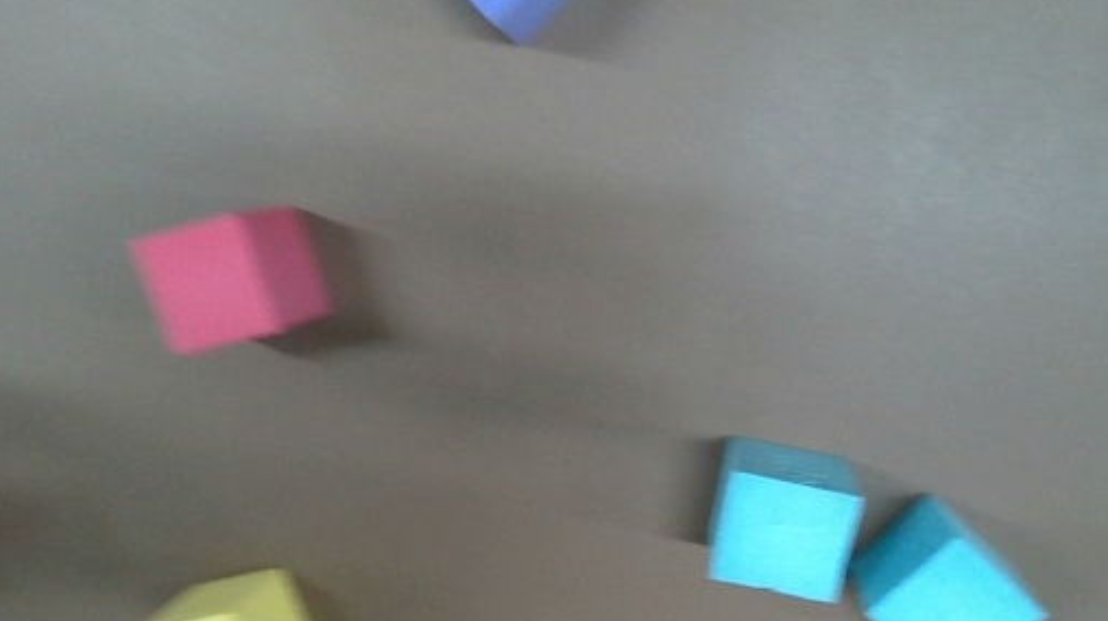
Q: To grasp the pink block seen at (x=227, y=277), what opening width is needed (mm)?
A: 60 mm, roughly.
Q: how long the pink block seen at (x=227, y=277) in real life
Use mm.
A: close to 85 mm
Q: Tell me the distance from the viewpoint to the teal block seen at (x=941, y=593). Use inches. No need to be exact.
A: I'd estimate 16 in.
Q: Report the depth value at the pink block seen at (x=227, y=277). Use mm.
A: Around 408 mm.
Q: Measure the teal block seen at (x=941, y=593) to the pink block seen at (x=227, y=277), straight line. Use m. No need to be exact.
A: ~0.38 m
